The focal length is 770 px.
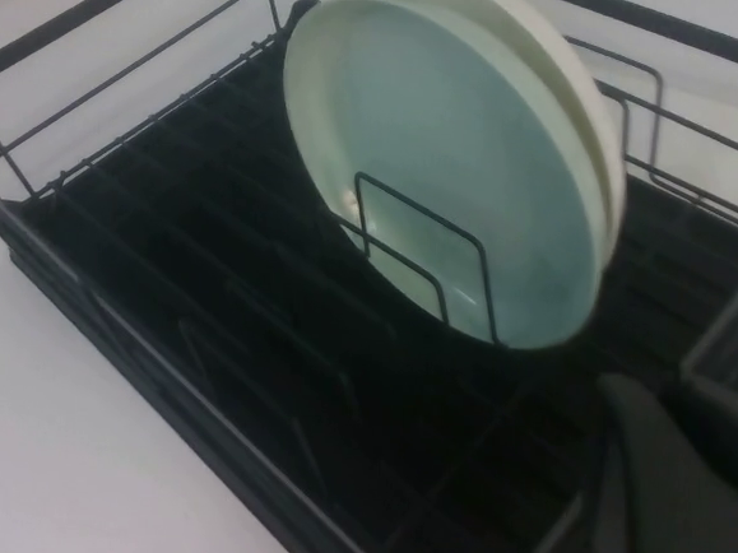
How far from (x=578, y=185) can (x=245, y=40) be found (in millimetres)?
436

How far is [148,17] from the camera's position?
2.338 feet

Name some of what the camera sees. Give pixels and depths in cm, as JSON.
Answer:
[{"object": "rack", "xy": [210, 351], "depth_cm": 43.0}]

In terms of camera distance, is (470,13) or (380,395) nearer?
(470,13)

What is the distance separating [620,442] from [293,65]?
12.76 inches

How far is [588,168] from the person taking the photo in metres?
0.309

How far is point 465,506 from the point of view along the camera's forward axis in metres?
0.359

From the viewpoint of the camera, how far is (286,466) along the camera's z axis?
1.256ft

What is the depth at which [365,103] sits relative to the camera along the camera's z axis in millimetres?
384

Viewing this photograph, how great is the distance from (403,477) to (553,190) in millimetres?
154

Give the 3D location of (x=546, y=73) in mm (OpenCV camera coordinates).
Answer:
(69, -79, 304)

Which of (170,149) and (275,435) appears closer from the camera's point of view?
(275,435)

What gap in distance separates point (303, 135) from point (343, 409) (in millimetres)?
147

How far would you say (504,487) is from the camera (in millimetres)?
362

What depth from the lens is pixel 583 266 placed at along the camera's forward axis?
0.333m

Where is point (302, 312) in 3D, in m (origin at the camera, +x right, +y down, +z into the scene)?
(-0.039, 0.021, 0.447)

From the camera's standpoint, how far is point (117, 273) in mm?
479
